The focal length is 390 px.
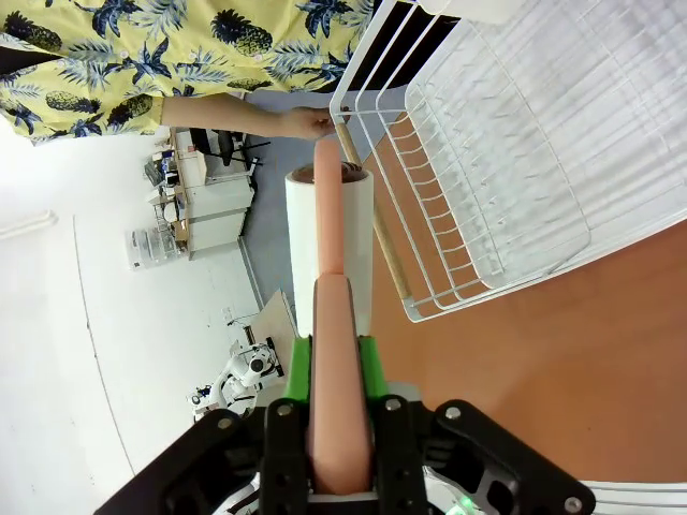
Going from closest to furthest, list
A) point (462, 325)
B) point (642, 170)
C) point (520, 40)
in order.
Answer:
point (642, 170)
point (520, 40)
point (462, 325)

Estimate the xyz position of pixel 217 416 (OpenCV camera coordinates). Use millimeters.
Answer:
(-38, 45, 106)

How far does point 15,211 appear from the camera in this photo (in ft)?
12.845

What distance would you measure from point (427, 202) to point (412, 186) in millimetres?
34

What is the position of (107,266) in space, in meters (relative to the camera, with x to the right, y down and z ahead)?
(-3.204, 0.027, 4.610)

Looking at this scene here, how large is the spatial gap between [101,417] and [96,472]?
0.781m

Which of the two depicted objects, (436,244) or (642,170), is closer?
(642,170)

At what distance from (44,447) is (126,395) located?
1.486 meters

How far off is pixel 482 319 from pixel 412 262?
0.173 m

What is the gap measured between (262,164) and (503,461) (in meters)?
4.731

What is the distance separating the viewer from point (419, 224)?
0.622 metres

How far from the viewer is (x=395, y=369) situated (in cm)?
78.9

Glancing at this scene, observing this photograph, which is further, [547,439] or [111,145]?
[111,145]

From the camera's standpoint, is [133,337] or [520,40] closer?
[520,40]

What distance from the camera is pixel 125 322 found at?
4.554 m

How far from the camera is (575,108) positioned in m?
0.331

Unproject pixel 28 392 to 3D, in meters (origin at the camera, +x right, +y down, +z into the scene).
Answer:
(-4.137, 1.673, 3.674)

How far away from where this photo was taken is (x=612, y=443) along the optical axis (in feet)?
1.153

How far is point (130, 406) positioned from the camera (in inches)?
169.55

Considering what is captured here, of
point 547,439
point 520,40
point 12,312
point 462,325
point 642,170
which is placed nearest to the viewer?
point 642,170

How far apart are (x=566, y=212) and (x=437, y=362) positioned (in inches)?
14.50

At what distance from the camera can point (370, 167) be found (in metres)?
0.719

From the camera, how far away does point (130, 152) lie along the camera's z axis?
4.350 metres
